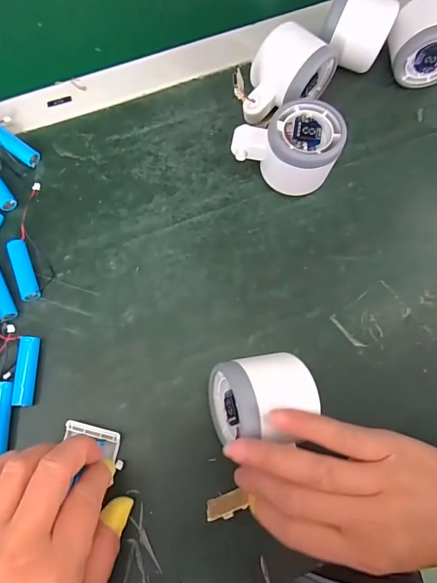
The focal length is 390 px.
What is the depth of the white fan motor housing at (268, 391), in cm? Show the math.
Edge pixels: (208, 399), (320, 399)
Actual size ≈ 7.3 cm
Apparent size = 320 - 208 = 112 px
Distance = focal length × actual size / apparent size = 390 × 7.3 / 112 = 25.4 cm
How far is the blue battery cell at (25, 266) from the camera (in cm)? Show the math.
Edge pixels: (14, 239), (31, 300)
Actual size ≈ 5.1 cm
Apparent size = √((31 - 14)² + (300 - 239)²) = 63 px
Distance = focal length × actual size / apparent size = 390 × 5.1 / 63 = 31.6 cm
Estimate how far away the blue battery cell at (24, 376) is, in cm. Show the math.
Edge pixels: (30, 336), (21, 406)
Actual size ≈ 5.3 cm
Apparent size = √((30 - 21)² + (406 - 336)²) = 71 px
Distance = focal length × actual size / apparent size = 390 × 5.3 / 71 = 29.1 cm
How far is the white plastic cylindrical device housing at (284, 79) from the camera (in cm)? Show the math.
Edge pixels: (310, 32), (250, 124)
Actual size ≈ 9.7 cm
Apparent size = √((310 - 250)² + (124 - 32)²) = 110 px
Distance = focal length × actual size / apparent size = 390 × 9.7 / 110 = 34.4 cm
